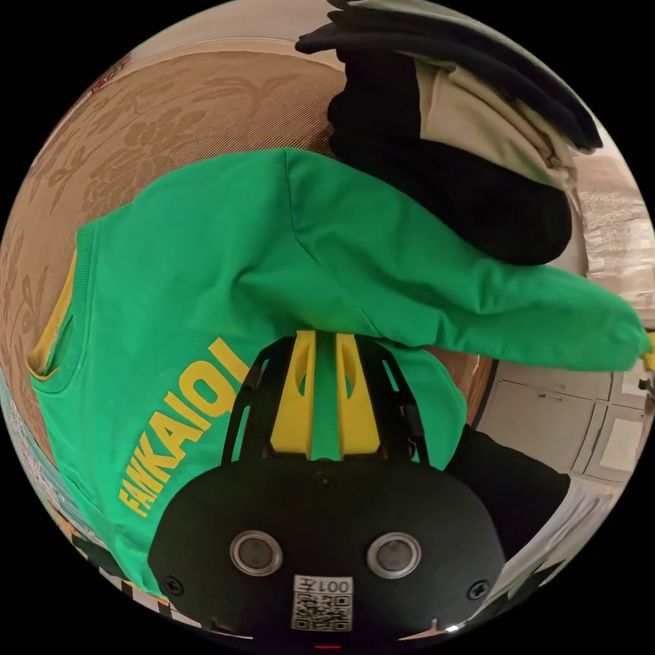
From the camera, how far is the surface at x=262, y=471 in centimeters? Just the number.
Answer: 4.7
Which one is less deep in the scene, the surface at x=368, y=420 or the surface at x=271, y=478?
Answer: surface at x=271, y=478
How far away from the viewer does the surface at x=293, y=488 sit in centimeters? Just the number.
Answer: 4.4
